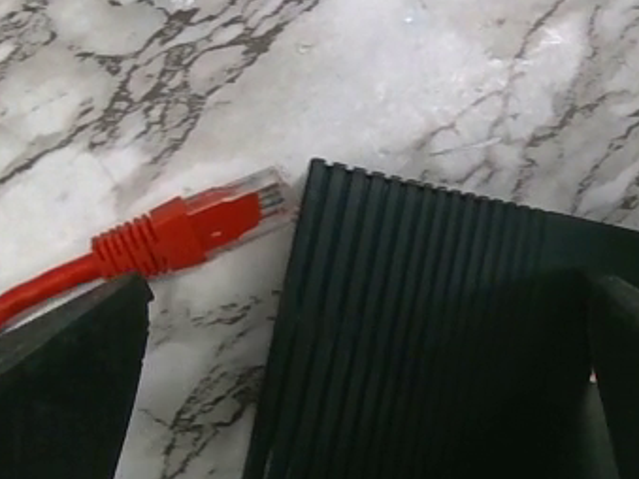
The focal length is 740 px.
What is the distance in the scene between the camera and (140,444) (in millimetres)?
170

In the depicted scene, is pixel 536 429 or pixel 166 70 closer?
pixel 536 429

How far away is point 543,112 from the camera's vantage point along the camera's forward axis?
0.177 meters

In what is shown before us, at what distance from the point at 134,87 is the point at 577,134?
0.349ft

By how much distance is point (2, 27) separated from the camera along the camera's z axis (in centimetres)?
17.1

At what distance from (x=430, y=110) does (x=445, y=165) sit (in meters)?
0.014

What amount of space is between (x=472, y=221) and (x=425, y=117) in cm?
3.8

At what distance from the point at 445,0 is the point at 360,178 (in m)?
0.060

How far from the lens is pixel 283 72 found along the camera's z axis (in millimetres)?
174

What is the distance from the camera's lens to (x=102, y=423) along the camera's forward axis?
13.2cm

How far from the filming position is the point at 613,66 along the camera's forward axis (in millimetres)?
178

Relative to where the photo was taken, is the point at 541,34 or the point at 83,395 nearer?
the point at 83,395

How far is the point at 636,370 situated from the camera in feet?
0.382

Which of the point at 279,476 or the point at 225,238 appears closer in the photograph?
the point at 279,476

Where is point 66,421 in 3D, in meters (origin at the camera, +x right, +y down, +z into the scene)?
(-0.038, 0.028, 0.119)

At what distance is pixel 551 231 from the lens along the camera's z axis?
5.83 inches

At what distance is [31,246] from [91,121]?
0.030m

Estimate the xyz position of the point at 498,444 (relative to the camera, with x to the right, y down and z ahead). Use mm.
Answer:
(35, 40, 145)

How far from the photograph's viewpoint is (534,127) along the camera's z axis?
176mm

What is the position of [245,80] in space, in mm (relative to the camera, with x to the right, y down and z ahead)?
(-17, -37, 173)

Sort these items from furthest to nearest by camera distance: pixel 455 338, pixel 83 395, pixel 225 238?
pixel 225 238, pixel 455 338, pixel 83 395

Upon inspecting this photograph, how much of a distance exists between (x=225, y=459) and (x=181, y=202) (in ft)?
0.191

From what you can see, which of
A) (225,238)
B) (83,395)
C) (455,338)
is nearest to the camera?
(83,395)
